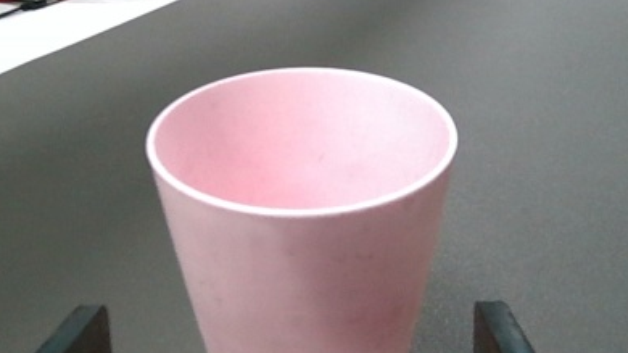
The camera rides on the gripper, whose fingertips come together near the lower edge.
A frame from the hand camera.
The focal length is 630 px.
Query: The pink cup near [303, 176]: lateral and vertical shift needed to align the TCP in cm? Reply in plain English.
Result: I'd say 0.0cm right and 3.9cm up.
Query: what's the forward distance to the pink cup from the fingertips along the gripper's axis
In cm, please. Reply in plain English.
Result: The pink cup is 3.3cm ahead.
